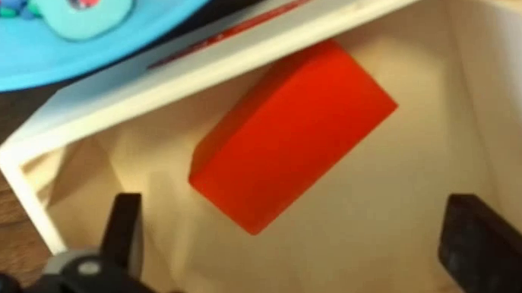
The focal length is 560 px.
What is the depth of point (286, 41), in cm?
11.6
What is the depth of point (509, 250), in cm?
12.7
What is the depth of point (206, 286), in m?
0.219
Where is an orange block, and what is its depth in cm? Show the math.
Position in the image: (314, 106)
Opposite edges: (211, 201), (358, 64)
Span in pixels = √((358 − 211)² + (201 − 64)²) = 201 px
Physical span ≈ 5.7 cm
Depth = focal length × physical span ÷ span in pixels = 560 × 5.7 ÷ 201 = 15.9 cm
